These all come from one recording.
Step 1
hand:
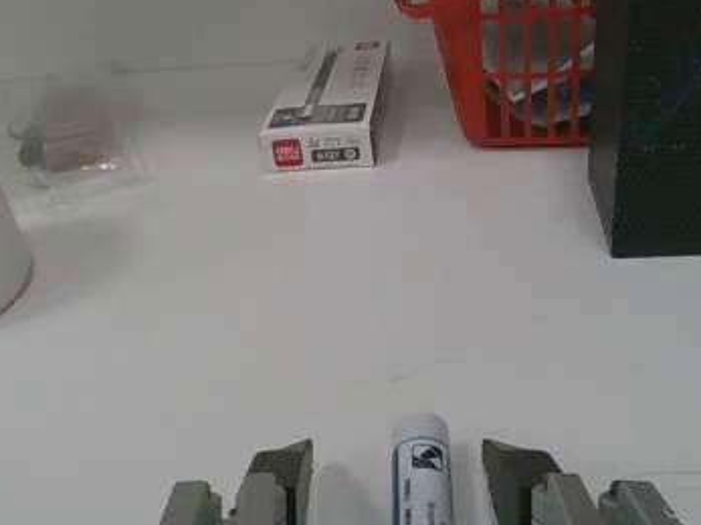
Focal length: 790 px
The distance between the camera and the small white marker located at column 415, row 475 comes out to 0.204 m.
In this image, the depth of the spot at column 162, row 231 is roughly 0.374 m.
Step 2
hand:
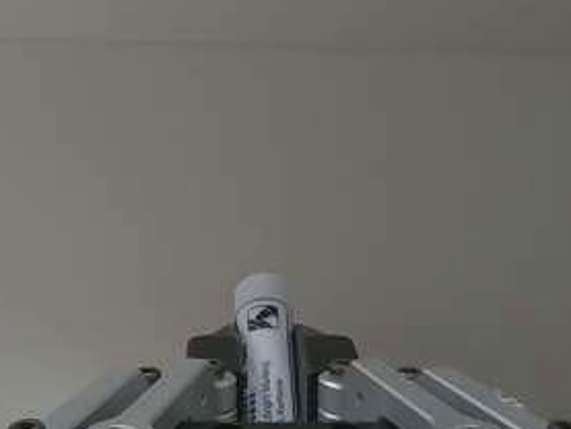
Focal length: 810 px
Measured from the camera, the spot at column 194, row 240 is 0.429 m away.
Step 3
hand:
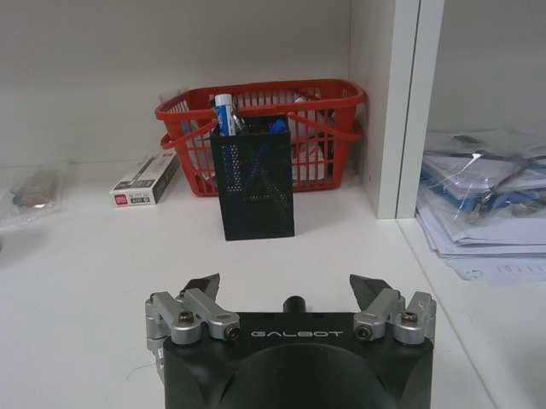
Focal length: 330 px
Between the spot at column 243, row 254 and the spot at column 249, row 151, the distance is 0.099 m.
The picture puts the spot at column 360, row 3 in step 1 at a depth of 0.539 m.
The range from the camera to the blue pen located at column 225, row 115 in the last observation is 0.331 m.
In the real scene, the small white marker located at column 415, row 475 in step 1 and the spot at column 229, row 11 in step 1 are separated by 0.435 m, point to point.
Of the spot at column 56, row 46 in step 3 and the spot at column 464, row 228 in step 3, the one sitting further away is the spot at column 56, row 46 in step 3.
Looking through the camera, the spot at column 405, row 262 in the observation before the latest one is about 0.397 m away.
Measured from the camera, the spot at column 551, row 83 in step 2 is 0.378 m away.
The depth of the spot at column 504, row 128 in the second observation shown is 0.384 m.
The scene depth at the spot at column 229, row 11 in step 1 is 0.559 m.
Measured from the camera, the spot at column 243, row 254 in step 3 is 0.322 m away.
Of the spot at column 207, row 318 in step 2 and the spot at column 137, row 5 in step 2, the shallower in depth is the spot at column 137, row 5 in step 2.
